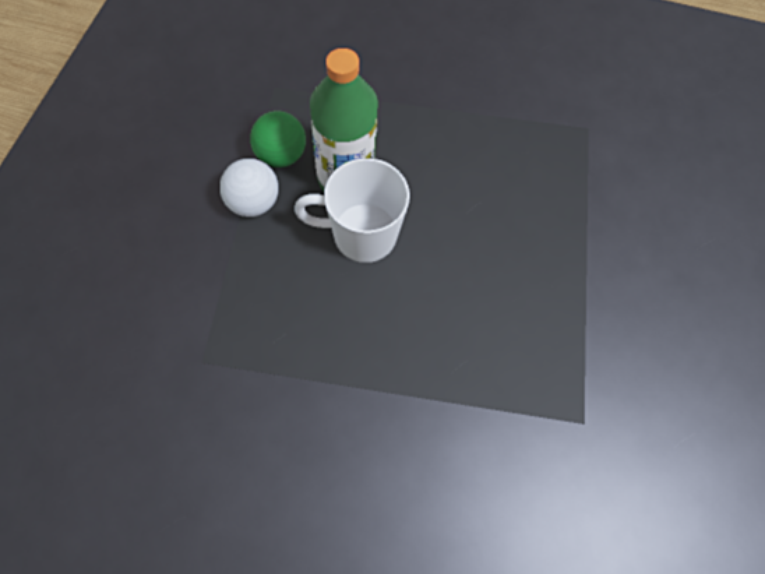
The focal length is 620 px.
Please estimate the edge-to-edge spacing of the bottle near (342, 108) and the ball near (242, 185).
Approximately 5 cm.
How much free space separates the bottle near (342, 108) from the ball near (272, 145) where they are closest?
Approximately 2 cm.
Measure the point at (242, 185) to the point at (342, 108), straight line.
Approximately 15 cm.
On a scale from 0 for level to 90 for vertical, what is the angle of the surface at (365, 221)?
Approximately 0 degrees.
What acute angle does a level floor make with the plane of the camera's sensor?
Approximately 21 degrees.
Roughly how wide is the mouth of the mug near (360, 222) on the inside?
Approximately 9 cm.
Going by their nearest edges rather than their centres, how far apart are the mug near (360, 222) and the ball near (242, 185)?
Approximately 4 cm.
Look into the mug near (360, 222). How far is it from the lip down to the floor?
Approximately 9 cm.
